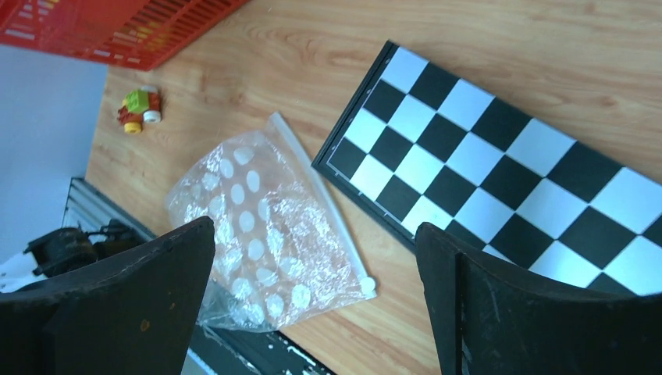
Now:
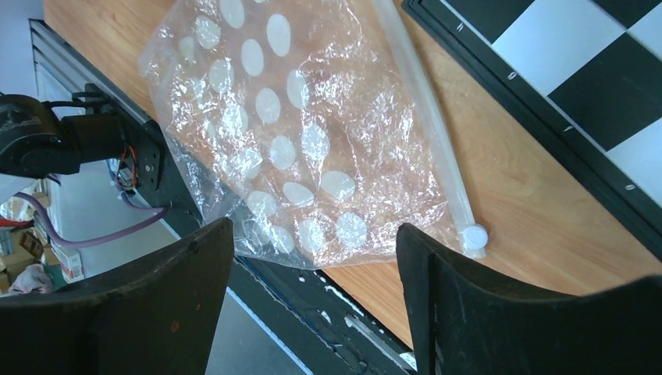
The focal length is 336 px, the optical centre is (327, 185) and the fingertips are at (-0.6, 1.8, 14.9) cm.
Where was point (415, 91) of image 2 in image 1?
[325, 204]
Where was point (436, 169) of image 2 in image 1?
[343, 247]
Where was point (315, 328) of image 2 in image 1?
out of view
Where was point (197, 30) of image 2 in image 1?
[205, 180]
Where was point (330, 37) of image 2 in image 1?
[280, 181]
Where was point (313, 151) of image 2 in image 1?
[274, 246]
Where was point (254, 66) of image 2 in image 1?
[238, 199]
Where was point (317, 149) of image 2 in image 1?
[276, 244]
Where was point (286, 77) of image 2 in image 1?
[257, 203]
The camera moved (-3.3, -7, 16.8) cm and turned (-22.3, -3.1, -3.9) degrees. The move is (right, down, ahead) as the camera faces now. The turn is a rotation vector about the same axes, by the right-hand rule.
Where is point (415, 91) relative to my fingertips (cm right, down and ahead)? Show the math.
Same point in image 1: (325, 204)
Lens distortion: small
Corrected for the turn = (325, 204) rotated by (22.3, 3.1, 3.9) degrees = (347, 69)
Shift in x = 347 − 415 = -68 px
Pixels from centre = 347 − 327 = 20 px
Depth = (focal length × move right − pixels from centre × move ahead) ÷ shift = (336 × (-3.3) − 20 × 16.8) ÷ (-68) = (-1108.8 − 336) ÷ (-68) = -1444.8 ÷ (-68) = 21.2 cm
Right of the camera = (x − centre x) × depth ÷ focal length = (415 − 327) × 21.2 ÷ 336 = 5.6 cm
Down from the camera = (y − centre y) × depth ÷ focal length = (91 − 185) × 21.2 ÷ 336 = -5.9 cm
Offset = (right, down, depth) − fingertips = (5.6, -5.9, 21.2) − (-0.6, 1.8, 14.9) = (6.2, -7.7, 6.3) cm
Between the fingers? no
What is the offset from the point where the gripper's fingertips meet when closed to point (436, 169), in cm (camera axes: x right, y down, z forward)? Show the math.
Same point in image 1: (343, 247)
Lens distortion: small
Corrected for the turn = (343, 247) rotated by (22.3, 3.1, 3.9) degrees = (362, 116)
Shift in x = 362 − 436 = -74 px
Pixels from centre = 362 − 327 = 35 px
Depth = (focal length × move right − pixels from centre × move ahead) ÷ shift = (336 × (-3.3) − 35 × 16.8) ÷ (-74) = (-1108.8 − 588) ÷ (-74) = -1696.8 ÷ (-74) = 22.9 cm
Right of the camera = (x − centre x) × depth ÷ focal length = (436 − 327) × 22.9 ÷ 336 = 7.4 cm
Down from the camera = (y − centre y) × depth ÷ focal length = (169 − 185) × 22.9 ÷ 336 = -1.1 cm
Offset = (right, down, depth) − fingertips = (7.4, -1.1, 22.9) − (-0.6, 1.8, 14.9) = (8.0, -2.9, 8.0) cm
Between the fingers? no
